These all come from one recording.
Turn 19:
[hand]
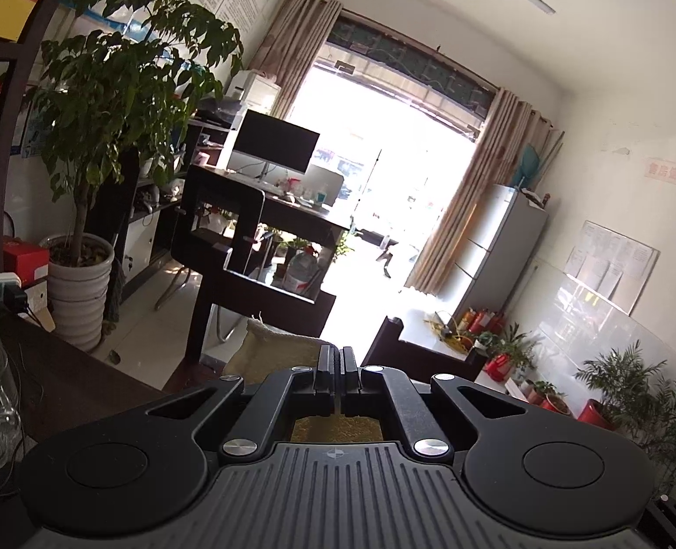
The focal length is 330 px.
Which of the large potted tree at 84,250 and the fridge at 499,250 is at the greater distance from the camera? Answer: the fridge
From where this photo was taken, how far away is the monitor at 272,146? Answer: 7.5 ft
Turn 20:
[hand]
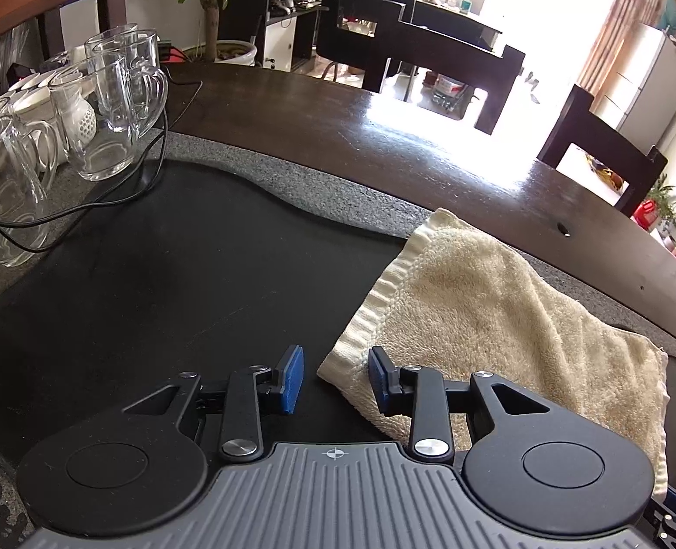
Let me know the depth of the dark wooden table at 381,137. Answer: 1.0 ft
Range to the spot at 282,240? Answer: 0.7 ft
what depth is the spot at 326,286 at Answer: 0.7 ft
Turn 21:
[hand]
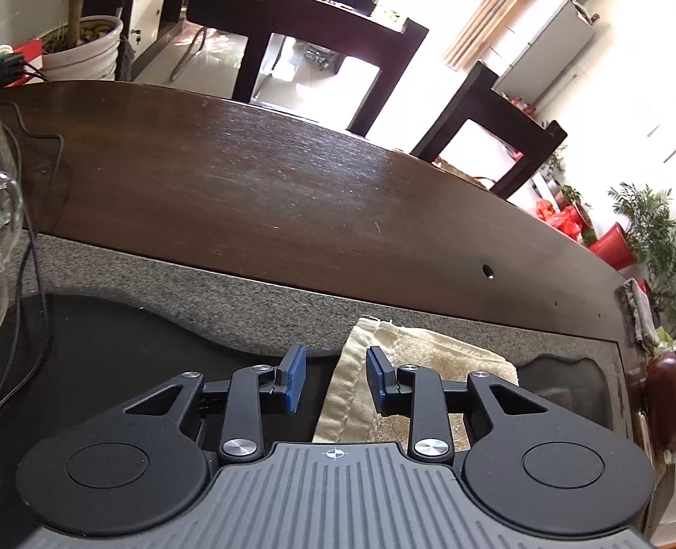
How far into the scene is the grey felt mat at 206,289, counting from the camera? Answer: 0.7 ft
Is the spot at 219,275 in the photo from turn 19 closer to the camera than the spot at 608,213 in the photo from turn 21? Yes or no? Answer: yes
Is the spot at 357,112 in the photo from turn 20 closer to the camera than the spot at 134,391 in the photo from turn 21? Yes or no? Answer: no
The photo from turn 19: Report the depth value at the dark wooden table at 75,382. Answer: 1.2 ft
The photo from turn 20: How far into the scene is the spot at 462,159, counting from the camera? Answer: 1.0 ft
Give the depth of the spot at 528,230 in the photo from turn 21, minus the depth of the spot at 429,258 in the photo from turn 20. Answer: 0.7 ft
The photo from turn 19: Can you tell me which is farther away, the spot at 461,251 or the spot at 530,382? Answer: the spot at 461,251
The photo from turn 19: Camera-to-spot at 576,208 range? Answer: 8.5 ft
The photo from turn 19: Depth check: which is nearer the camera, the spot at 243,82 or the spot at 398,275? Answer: the spot at 243,82
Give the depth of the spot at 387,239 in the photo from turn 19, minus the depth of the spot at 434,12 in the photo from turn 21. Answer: 4.2 ft
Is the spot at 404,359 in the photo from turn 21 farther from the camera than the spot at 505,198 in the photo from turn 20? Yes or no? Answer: no
